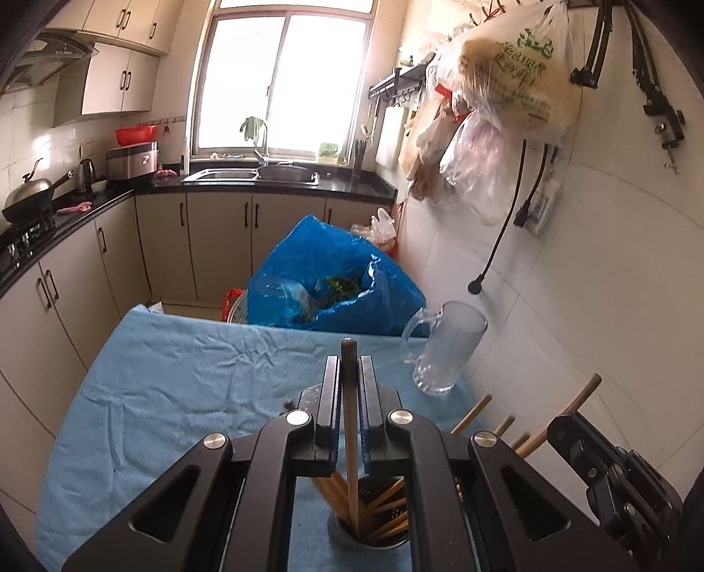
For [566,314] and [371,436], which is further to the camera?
[566,314]

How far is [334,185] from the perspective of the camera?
4.525ft

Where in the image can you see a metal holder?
(370, 539)

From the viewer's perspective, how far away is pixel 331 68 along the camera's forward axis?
135.7cm

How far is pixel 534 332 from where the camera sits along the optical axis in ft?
1.427

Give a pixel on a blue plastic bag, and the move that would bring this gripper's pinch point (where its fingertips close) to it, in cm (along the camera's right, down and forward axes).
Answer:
(330,273), offset (-5.5, -9.6, 64.9)

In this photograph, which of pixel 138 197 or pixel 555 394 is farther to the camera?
pixel 138 197

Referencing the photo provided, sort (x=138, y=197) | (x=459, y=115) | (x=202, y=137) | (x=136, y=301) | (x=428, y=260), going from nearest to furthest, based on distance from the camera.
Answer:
(x=459, y=115), (x=428, y=260), (x=138, y=197), (x=136, y=301), (x=202, y=137)

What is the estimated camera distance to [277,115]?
1.514 metres

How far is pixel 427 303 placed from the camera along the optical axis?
3.008 feet

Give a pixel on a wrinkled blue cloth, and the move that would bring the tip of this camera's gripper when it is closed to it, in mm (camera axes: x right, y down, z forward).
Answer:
(176, 387), offset (-274, 113, 216)

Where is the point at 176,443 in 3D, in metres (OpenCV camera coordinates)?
(-0.237, 0.204, 0.273)

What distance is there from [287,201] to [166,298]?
1.032m

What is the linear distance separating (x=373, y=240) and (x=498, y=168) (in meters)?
0.716

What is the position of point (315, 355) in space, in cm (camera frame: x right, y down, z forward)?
(-6.1, 10.8, 47.4)

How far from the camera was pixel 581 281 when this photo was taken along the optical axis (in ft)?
1.086

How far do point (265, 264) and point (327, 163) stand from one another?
4.372 ft

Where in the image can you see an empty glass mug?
(445, 348)

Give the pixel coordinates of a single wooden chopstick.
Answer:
(351,440)

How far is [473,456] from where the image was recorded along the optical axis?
0.061 metres

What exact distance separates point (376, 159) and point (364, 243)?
1.042 metres

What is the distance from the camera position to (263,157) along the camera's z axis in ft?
4.717
